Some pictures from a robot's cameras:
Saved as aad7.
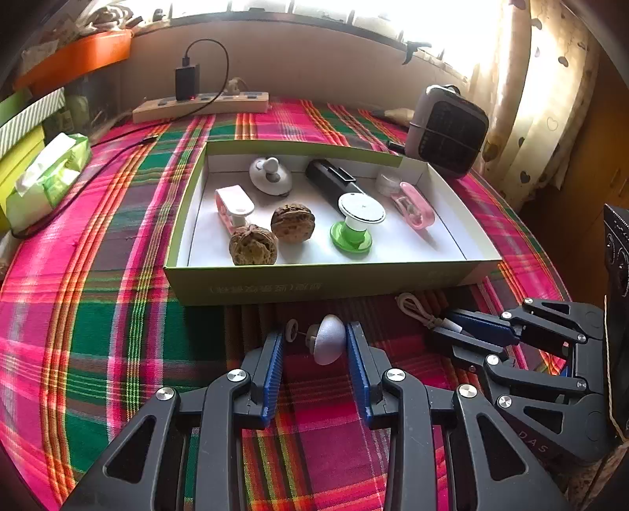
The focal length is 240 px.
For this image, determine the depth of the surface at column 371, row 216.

6.2 inches

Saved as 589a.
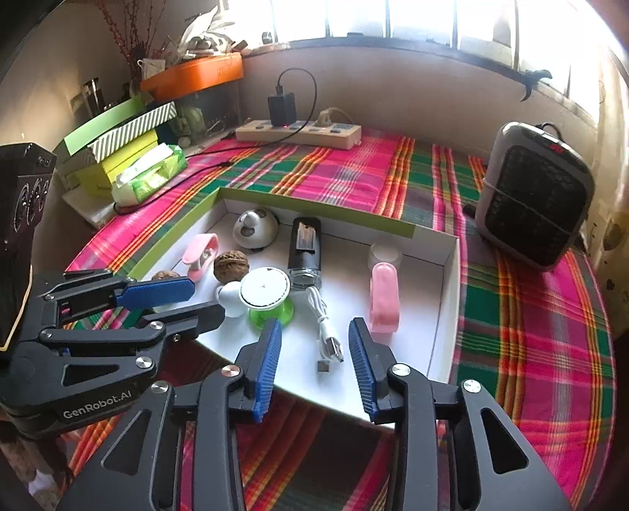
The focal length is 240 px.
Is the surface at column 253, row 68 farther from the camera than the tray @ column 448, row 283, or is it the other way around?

the surface at column 253, row 68

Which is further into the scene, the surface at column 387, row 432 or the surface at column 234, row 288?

the surface at column 234, row 288

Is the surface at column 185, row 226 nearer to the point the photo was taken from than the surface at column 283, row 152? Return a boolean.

true

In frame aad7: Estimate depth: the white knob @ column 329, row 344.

4.3 inches

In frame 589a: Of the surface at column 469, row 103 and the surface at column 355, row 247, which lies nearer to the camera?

the surface at column 355, row 247

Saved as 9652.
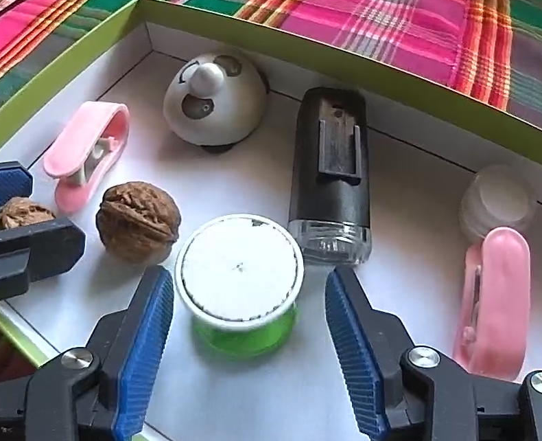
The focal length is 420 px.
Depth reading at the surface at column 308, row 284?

5.6 inches

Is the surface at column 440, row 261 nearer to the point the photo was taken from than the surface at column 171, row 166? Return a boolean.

true

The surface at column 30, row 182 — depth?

5.6 inches

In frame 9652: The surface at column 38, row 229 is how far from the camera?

4.3 inches

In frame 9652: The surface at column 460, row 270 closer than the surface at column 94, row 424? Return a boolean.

false

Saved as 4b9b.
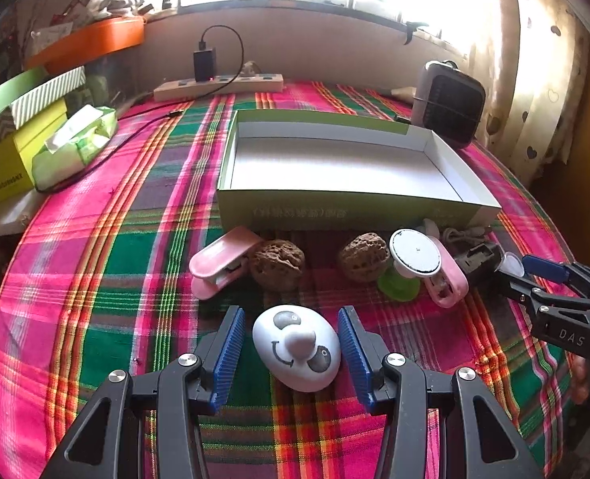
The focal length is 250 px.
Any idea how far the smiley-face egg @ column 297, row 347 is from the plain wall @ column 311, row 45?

25.1 inches

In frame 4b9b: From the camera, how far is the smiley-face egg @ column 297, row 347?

3.7 inches

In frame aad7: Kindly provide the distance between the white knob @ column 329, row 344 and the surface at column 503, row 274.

9.0 inches

